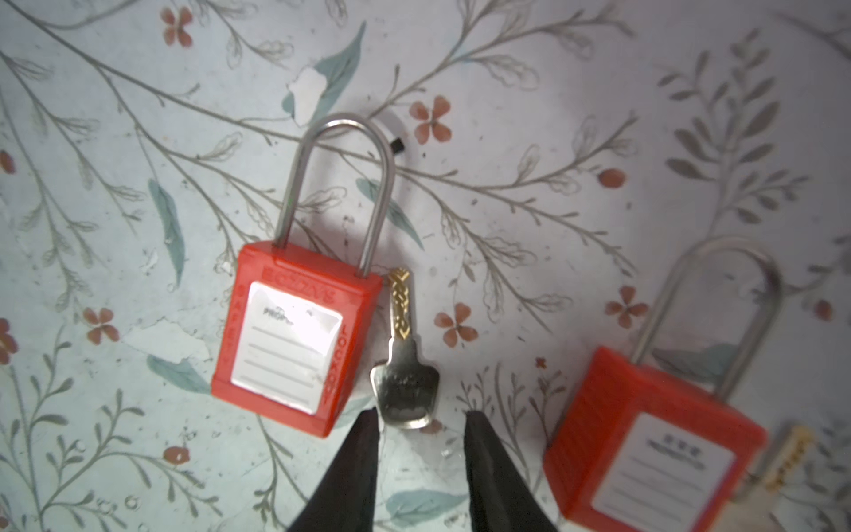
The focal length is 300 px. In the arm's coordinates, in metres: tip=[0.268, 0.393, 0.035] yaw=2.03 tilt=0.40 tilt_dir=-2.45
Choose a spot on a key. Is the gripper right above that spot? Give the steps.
Key: at (406, 379)
Where the gripper would land: (422, 408)
Offset right in the image: about -0.005 m
Offset up in the image: about 0.009 m
Image right, in the arm's axes = (cos(yaw), sin(yaw)) = (cos(2.03), sin(2.03)) = (-0.443, 0.896)
Image up, in the arm's axes = (-sin(yaw), cos(yaw)) = (-0.896, -0.443)
Move = offset right * image right + offset up * image up = -0.005 * (-0.443, 0.896) + 0.009 * (-0.896, -0.443) = (-0.006, -0.008) m
Goal = tip + move = (0.268, 0.393) + (-0.006, -0.008) = (0.262, 0.385) m
Distance to move = sqrt((-0.006)^2 + (-0.008)^2) = 0.010 m
Lined up (within 0.02 m)? 0.010 < 0.02, so yes
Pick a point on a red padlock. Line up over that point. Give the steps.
Red padlock: at (648, 457)
Where the gripper would land: (422, 408)
Offset right in the image: about 0.064 m
Offset up in the image: about 0.000 m
Image right, in the arm's axes = (cos(yaw), sin(yaw)) = (cos(2.03), sin(2.03)) = (-0.443, 0.896)
Image up, in the arm's axes = (-sin(yaw), cos(yaw)) = (-0.896, -0.443)
Move = offset right * image right + offset up * image up = 0.064 * (-0.443, 0.896) + 0.000 * (-0.896, -0.443) = (-0.028, 0.057) m
Goal = tip + move = (0.268, 0.393) + (-0.028, 0.057) = (0.240, 0.450) m
Distance to move = sqrt((-0.028)^2 + 0.057^2) = 0.064 m
Already lined up (within 0.02 m)? 0.064 >= 0.02, so no
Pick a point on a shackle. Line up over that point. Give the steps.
Shackle: at (338, 120)
Where the gripper would land: (422, 408)
Offset right in the image: about -0.026 m
Offset up in the image: about 0.090 m
Image right, in the arm's axes = (cos(yaw), sin(yaw)) = (cos(2.03), sin(2.03)) = (-0.443, 0.896)
Image up, in the arm's axes = (-sin(yaw), cos(yaw)) = (-0.896, -0.443)
Move = offset right * image right + offset up * image up = -0.026 * (-0.443, 0.896) + 0.090 * (-0.896, -0.443) = (-0.069, -0.063) m
Goal = tip + move = (0.268, 0.393) + (-0.069, -0.063) = (0.199, 0.330) m
Distance to move = sqrt((-0.069)^2 + (-0.063)^2) = 0.093 m
Already lined up (within 0.02 m)? 0.093 >= 0.02, so no
